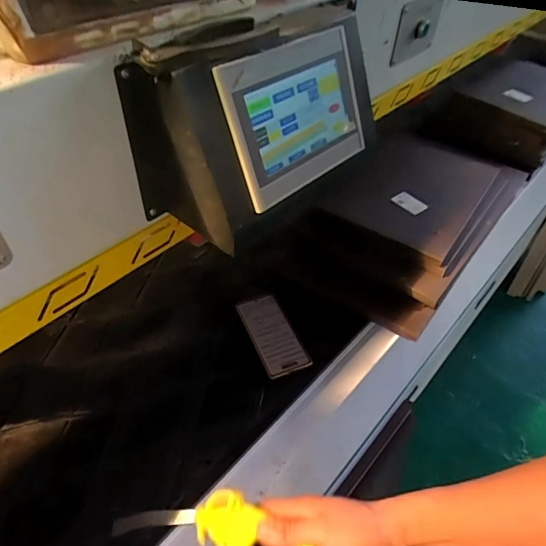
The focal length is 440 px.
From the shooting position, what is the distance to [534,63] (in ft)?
5.60

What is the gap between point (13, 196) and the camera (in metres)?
0.51

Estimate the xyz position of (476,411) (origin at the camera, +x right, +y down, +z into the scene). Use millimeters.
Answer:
(768, 522, 1646)

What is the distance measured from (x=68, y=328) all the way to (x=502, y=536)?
0.67 m

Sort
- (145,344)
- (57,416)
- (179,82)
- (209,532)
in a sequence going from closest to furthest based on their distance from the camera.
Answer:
1. (179,82)
2. (209,532)
3. (57,416)
4. (145,344)

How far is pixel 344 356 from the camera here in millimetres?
752

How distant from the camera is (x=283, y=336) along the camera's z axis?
74.3 centimetres

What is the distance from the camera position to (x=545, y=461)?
389 mm

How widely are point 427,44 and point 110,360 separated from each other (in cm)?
83.4

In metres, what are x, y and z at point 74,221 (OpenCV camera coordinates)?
(-0.243, -0.063, 0.533)

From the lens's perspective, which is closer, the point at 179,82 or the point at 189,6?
the point at 179,82

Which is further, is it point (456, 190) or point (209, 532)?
point (456, 190)

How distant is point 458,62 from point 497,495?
3.277ft

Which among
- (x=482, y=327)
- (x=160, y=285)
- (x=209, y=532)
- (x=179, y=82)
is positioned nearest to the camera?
(x=179, y=82)

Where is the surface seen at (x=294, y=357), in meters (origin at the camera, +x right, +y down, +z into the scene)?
(0.035, 0.140, 0.716)

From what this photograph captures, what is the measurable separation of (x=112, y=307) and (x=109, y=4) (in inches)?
19.64

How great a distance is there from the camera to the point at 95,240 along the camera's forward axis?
0.55 m

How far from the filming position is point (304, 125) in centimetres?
50.0

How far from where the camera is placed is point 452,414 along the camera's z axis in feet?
5.39

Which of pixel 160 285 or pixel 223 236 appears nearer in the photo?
pixel 223 236

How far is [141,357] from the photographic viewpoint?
0.71 m

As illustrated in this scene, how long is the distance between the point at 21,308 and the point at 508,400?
5.702ft

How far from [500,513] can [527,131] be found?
0.98 m
